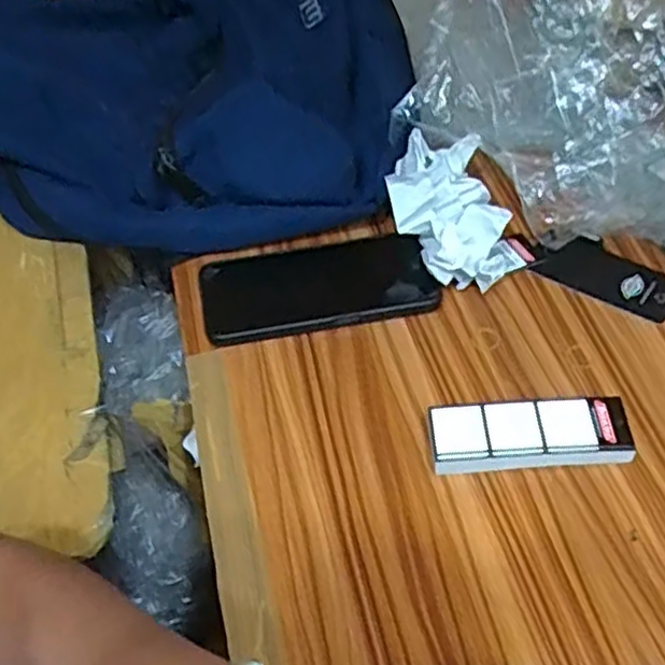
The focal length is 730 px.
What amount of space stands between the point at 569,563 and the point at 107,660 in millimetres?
270

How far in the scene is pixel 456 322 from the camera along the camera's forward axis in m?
0.530

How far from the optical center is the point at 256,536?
42.1 centimetres

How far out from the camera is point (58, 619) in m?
0.281

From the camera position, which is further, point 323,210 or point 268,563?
point 323,210

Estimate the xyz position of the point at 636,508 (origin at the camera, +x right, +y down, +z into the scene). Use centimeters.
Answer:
(18.0, 10.5, 42.1)

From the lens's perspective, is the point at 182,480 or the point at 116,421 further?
the point at 182,480

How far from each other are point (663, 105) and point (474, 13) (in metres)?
0.172

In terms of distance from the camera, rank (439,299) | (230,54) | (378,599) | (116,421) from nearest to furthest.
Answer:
(378,599) < (116,421) < (439,299) < (230,54)

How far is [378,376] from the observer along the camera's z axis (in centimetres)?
50.4

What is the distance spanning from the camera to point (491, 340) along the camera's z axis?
0.520 m

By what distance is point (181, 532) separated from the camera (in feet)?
1.927

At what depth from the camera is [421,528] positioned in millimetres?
421

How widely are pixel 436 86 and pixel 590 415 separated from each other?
0.277 m

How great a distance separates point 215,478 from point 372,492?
9.9 cm

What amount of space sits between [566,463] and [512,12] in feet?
1.053

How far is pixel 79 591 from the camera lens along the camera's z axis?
294 millimetres

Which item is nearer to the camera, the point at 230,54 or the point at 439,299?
the point at 439,299

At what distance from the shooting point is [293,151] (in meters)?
0.565

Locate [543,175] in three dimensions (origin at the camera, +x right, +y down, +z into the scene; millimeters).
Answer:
(143, -102, 518)

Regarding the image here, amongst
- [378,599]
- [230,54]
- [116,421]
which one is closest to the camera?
[378,599]

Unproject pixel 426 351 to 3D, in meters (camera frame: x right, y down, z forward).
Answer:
(0.067, 0.016, 0.520)

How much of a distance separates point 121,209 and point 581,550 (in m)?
0.420
